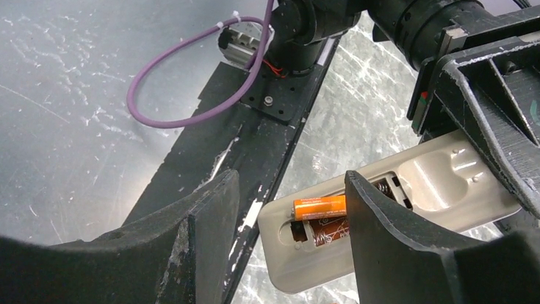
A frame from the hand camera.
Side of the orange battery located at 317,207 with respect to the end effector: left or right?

Easy: right.

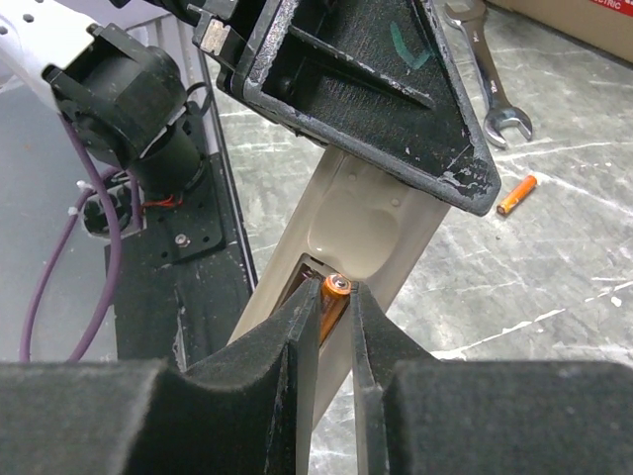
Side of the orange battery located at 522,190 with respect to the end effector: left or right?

Easy: right.

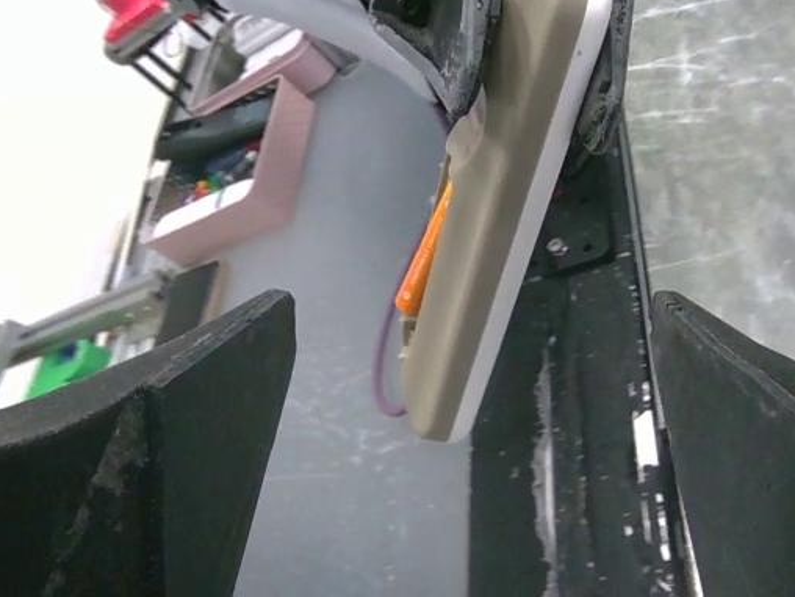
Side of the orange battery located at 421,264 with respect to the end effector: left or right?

Easy: left.

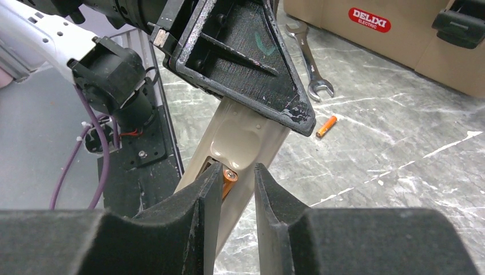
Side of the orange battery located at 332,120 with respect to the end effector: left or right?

Easy: right.

